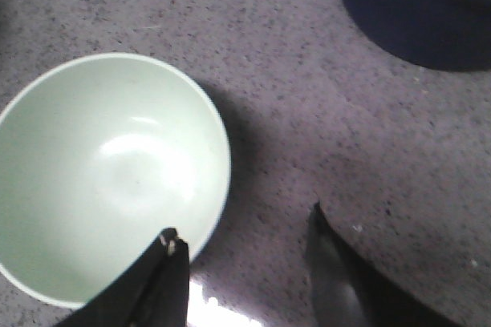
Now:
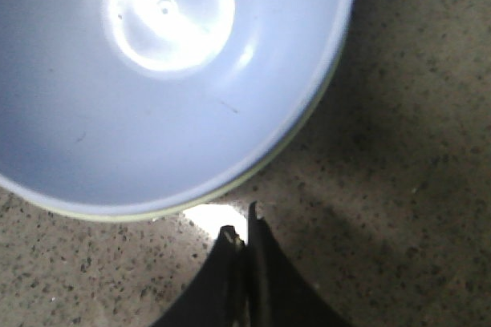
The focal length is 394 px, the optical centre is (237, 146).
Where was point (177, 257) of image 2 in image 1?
out of view
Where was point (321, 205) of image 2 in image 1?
[246, 264]
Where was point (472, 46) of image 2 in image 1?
[312, 146]
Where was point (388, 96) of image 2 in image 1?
[272, 185]
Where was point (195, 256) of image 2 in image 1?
hidden
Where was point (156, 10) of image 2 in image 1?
[113, 158]
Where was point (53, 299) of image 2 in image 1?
out of view
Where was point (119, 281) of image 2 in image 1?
out of view
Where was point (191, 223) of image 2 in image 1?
hidden
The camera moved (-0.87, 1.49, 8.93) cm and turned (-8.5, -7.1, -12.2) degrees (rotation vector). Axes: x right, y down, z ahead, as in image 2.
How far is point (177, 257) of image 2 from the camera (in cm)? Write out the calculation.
Match in image 1: out of view, so can't triangulate
Estimated depth ≈ 16.3 cm
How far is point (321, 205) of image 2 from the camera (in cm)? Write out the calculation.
Match in image 1: (246, 264)
Lens distortion: small
With the camera's turn undone = (246, 264) rotated by (8.5, 7.1, 12.2) degrees = (275, 208)
Shift in x = 275 - 321 = -46 px
Pixels from centre = 275 - 237 = 38 px
Depth = (focal length * move right - pixels from centre * move ahead) / shift = (394 * (-0.87) - 38 * 8.93) / (-46) = (-342.78 - 339.34) / (-46) = -682.12 / (-46) = 14.8 cm
